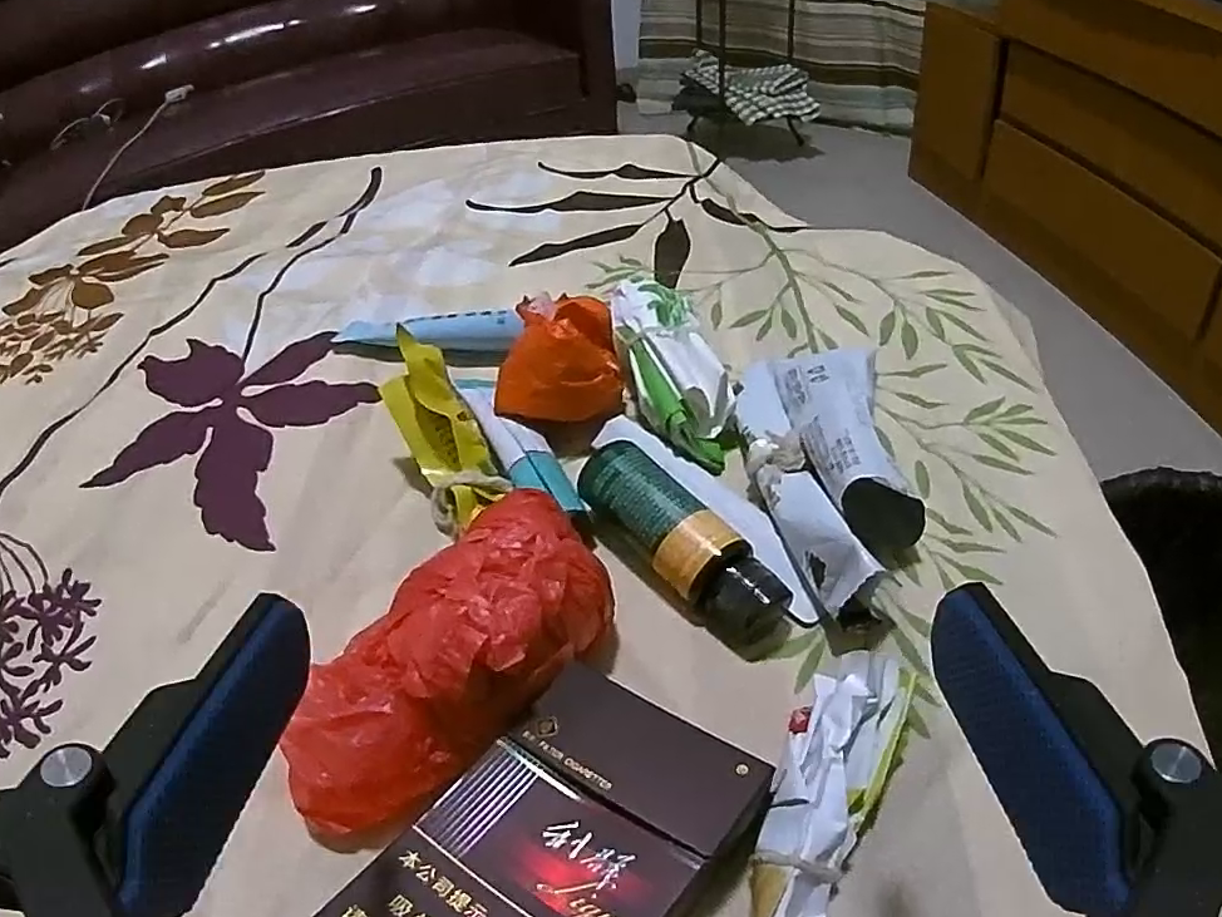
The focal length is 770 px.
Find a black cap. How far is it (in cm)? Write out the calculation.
Position in the image: (748, 600)
Edges: (715, 628), (771, 572)
Size in pixels = √((771 - 715)² + (628 - 572)²) = 79 px
True size ≈ 2.1 cm
Distance = focal length · true size / size in pixels = 770 · 2.1 / 79 = 20.5 cm
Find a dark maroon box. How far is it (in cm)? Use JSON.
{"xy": [560, 861], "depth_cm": 13.2}
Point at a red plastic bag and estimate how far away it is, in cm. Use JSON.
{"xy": [497, 611], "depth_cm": 16.0}
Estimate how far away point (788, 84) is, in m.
1.951
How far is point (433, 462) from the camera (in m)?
0.241
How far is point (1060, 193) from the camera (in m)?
1.374
